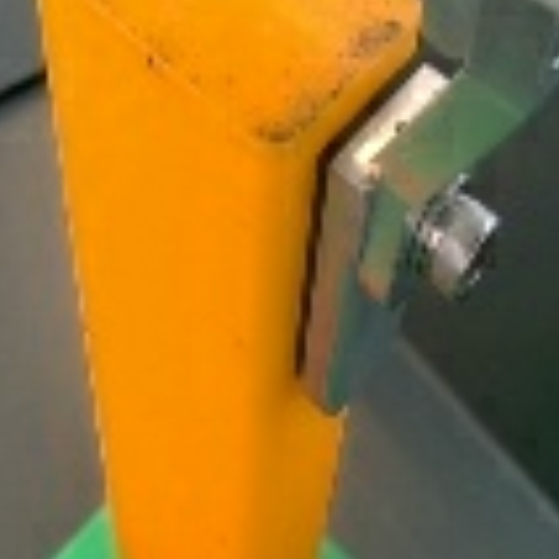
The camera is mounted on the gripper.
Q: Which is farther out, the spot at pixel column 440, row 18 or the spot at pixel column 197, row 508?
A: The spot at pixel column 197, row 508.
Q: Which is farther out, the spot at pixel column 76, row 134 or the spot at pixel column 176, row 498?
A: The spot at pixel column 176, row 498.
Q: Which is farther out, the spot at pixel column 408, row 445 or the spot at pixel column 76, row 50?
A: The spot at pixel column 408, row 445.
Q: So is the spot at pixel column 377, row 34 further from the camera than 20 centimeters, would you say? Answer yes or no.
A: No.
